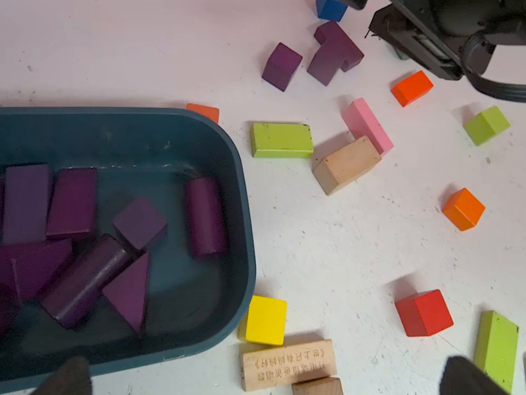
### Turning the photo upside down by flipping it top to bottom, on which side would the long purple brick @ [68, 303] appear, left or right?
[a] right
[b] left
b

### If you swept your gaze across the photo from one side edge to the other, which edge, left or right, should you start from to reach the long purple brick @ [68, 303] as late as possible?
[a] left
[b] right
b

